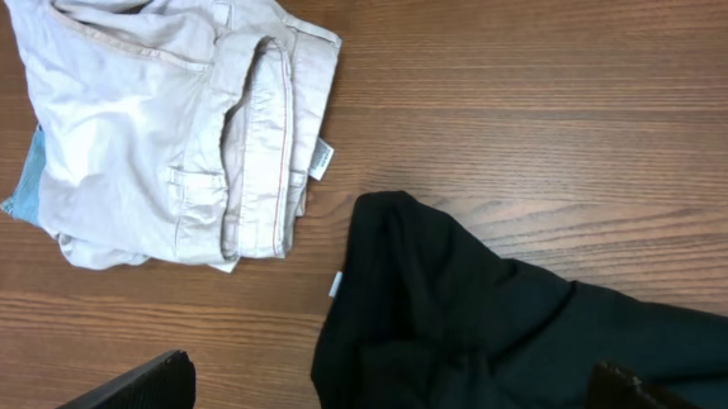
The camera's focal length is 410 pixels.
The side of the image the cloth at (466, 339) must move toward to reach the small white label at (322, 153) is the left.
Along the image's vertical axis, the cloth at (466, 339) is displaced from the small white label in this direction: down.
